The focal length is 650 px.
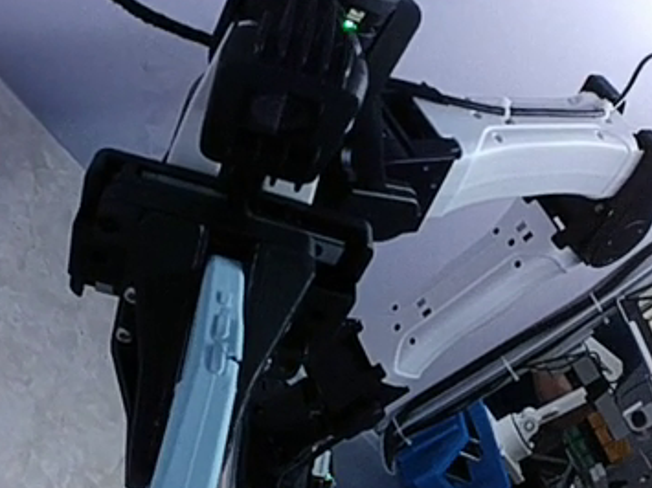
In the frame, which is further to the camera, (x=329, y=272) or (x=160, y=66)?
(x=160, y=66)

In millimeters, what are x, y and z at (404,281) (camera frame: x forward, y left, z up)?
(813, -100, -47)

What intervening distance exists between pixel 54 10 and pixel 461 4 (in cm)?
44.1

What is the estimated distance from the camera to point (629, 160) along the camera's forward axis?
0.427 metres

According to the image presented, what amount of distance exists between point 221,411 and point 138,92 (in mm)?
611

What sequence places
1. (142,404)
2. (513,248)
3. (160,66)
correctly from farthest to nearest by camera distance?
(160,66) > (513,248) > (142,404)

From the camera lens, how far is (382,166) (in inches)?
11.72

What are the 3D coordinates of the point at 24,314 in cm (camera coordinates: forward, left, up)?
(42.9, 21.5, -5.1)

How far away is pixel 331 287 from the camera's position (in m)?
0.232

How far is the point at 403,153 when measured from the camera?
32.8 cm

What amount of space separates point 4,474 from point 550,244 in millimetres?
427

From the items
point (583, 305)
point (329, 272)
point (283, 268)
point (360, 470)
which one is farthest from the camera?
point (583, 305)

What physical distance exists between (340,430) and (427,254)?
288 millimetres

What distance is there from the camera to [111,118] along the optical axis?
2.269 ft

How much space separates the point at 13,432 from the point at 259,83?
1.014 ft

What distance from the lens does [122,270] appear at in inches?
8.52

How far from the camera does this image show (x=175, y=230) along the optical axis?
0.195 m

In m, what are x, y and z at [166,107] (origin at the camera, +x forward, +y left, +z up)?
(0.690, 0.174, 0.152)

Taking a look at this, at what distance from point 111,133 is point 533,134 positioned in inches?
19.30

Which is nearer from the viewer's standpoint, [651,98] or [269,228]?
[269,228]

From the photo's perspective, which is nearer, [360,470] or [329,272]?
[329,272]

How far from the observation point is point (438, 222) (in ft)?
2.544

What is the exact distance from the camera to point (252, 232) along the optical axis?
202 mm
